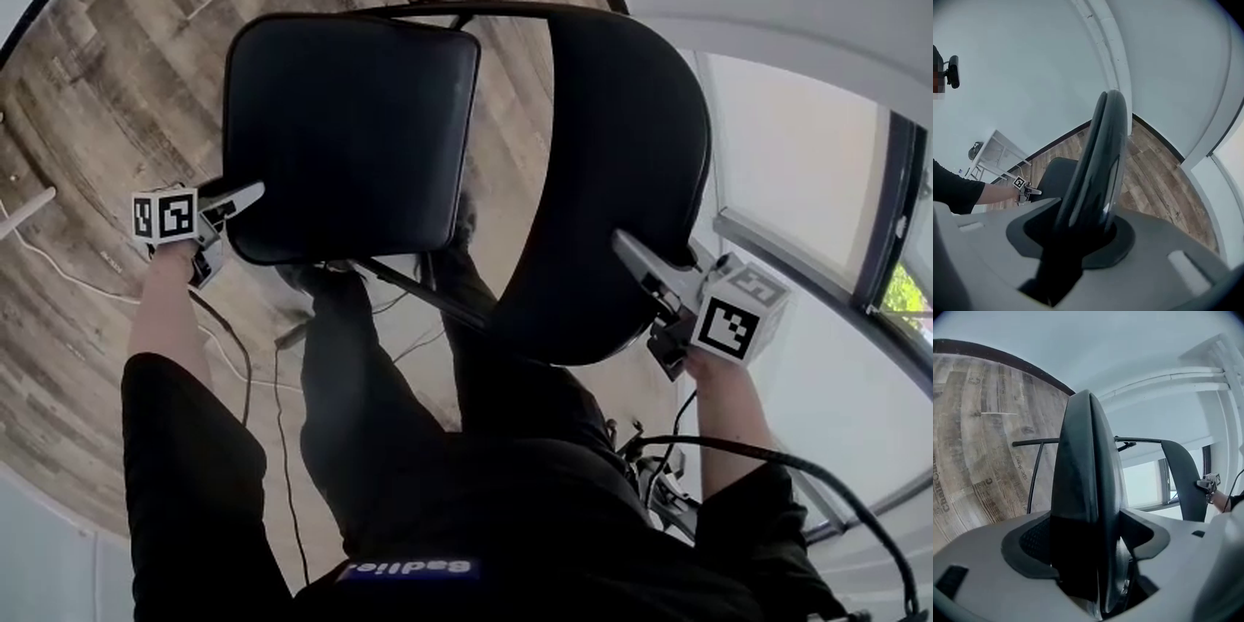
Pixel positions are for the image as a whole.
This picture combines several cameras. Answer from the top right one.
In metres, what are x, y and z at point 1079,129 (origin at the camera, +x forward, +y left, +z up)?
(1.347, 0.128, 0.392)

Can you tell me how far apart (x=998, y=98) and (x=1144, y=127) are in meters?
1.737

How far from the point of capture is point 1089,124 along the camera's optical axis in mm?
1328

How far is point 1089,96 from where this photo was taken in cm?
103.3

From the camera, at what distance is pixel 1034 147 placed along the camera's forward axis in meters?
1.305

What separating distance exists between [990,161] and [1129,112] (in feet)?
5.216

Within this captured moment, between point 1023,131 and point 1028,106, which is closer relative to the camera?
point 1028,106

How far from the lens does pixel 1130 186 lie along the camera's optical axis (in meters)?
0.769

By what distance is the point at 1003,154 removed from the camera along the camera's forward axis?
0.889 m

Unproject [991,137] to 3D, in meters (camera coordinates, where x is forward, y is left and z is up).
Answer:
(0.759, 1.210, 0.228)

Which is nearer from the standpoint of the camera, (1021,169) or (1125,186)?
(1125,186)

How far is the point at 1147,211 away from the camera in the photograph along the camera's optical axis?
624 millimetres

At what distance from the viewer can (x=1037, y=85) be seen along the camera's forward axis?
724mm

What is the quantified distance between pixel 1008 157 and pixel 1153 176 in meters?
2.014

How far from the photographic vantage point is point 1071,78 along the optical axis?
81.1 cm

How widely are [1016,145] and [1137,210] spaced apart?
1.713 m

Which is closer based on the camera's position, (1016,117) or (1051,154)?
(1016,117)
